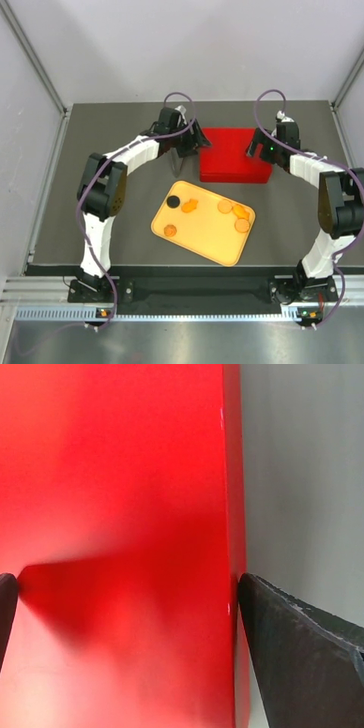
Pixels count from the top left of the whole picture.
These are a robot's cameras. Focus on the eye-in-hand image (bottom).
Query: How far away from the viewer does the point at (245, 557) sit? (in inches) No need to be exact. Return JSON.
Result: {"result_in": 7}
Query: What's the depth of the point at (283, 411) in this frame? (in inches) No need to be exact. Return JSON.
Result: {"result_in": 7}
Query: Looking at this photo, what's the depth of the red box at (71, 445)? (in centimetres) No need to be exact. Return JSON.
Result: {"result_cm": 13}
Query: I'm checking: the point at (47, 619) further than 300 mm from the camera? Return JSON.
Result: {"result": false}
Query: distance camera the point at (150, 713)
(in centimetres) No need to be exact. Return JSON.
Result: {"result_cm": 13}
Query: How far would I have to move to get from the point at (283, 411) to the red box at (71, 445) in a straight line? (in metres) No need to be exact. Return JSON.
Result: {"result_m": 0.10}
